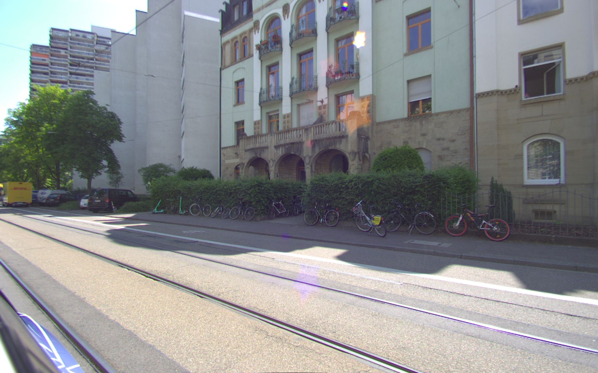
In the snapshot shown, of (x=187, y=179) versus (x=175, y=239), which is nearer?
(x=175, y=239)

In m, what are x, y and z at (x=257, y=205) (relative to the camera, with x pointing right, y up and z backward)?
(-1.84, -0.99, -15.39)

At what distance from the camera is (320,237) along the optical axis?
10275 mm

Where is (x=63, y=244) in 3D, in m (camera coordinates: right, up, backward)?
(-6.89, -1.71, -9.29)

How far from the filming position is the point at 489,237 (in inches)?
350

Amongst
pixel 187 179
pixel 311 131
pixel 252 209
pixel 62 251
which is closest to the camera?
pixel 62 251

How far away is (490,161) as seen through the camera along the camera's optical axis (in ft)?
46.0

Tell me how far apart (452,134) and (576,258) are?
9.75 metres

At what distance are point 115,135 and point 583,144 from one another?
36.1 m

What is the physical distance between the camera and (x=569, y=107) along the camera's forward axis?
1249 cm

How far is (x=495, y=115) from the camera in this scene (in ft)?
45.7

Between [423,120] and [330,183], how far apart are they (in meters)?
7.01

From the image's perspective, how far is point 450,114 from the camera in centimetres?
1529

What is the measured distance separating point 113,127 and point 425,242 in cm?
3339

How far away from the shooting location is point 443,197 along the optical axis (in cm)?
1001

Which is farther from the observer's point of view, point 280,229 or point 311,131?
point 311,131

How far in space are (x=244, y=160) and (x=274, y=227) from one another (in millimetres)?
10147

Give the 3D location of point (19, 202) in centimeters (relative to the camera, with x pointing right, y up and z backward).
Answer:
(-3129, -192, -3534)

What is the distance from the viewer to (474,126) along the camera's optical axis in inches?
573

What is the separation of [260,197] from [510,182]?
37.3 ft

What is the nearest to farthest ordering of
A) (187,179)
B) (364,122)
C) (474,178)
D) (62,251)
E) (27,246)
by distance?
1. (62,251)
2. (27,246)
3. (474,178)
4. (364,122)
5. (187,179)

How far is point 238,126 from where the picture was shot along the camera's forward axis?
26493 millimetres

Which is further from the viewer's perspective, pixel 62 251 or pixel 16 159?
pixel 16 159
